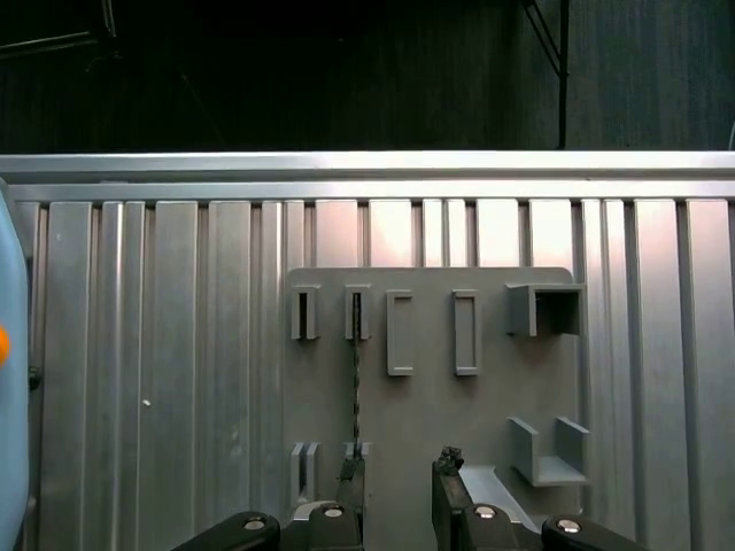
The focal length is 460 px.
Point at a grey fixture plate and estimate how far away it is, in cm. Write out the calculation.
Location: (524, 378)
Endpoints: (284, 409), (578, 407)
Size in pixels = √((578 − 284)² + (409 − 407)²) = 294 px
Actual size ≈ 21.0 cm
Distance = focal length × actual size / size in pixels = 460 × 21.0 / 294 = 32.9 cm
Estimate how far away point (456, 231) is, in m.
0.34
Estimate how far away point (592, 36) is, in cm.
118.9
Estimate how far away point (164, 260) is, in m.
0.33
